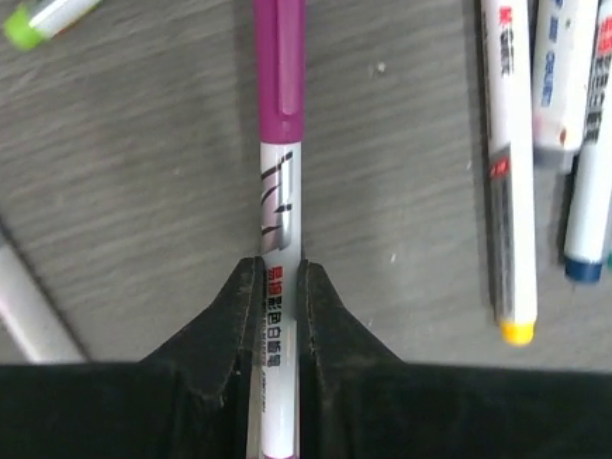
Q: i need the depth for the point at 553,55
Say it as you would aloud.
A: Thirteen centimetres
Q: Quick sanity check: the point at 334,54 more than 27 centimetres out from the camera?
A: No
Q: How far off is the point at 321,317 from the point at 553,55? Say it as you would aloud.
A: Nine centimetres
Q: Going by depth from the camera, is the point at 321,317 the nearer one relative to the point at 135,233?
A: Yes
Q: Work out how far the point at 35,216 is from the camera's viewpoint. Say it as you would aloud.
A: Sixteen centimetres
